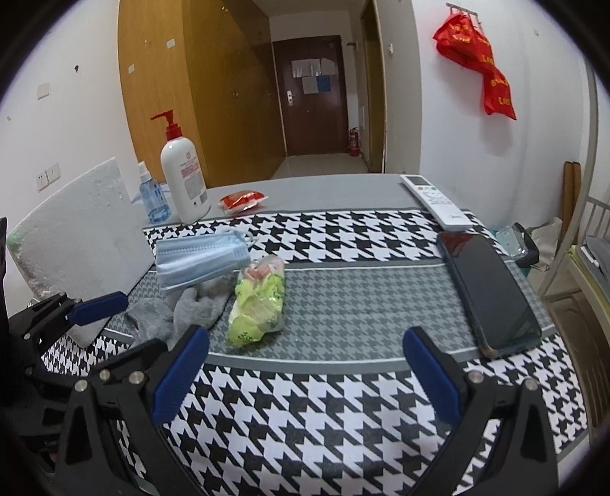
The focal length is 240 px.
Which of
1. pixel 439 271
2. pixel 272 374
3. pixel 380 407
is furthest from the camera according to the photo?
pixel 439 271

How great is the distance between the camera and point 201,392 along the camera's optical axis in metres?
0.144

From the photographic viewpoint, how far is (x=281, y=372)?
15.6 cm

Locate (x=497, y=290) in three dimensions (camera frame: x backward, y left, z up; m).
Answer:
(-0.168, -0.186, -0.030)

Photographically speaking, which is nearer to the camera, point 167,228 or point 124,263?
point 124,263

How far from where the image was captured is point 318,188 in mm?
415

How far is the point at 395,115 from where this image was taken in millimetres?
1353

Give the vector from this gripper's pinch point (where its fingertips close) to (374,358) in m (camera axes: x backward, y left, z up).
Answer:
(-0.027, -0.050, -0.036)

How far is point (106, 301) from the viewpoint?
0.136 m

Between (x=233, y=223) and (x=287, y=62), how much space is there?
12.274 ft

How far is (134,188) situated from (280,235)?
1629 mm

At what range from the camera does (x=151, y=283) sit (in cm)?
25.1

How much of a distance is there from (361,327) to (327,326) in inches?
1.12

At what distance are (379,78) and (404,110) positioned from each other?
4.046ft

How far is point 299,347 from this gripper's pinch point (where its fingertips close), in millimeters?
53

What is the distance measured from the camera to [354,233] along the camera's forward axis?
0.938 feet

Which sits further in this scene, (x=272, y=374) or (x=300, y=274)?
(x=300, y=274)

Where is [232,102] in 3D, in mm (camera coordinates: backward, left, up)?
(-1569, 614, 1315)

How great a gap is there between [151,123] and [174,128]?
1358mm

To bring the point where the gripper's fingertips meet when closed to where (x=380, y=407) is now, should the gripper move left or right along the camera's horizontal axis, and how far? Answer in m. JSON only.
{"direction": "right", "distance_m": 0.048}

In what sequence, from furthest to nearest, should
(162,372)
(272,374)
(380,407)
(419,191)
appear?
(419,191)
(272,374)
(380,407)
(162,372)

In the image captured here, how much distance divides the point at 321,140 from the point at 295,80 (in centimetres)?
111.1

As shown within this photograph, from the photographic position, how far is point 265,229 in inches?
12.50

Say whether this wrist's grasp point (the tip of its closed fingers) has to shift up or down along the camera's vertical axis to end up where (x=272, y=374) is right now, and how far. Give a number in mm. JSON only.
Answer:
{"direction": "down", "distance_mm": 47}

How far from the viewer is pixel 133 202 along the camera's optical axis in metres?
1.284

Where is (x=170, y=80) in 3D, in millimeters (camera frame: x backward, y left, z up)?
(-929, 825, 1099)

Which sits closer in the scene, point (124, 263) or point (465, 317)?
point (465, 317)
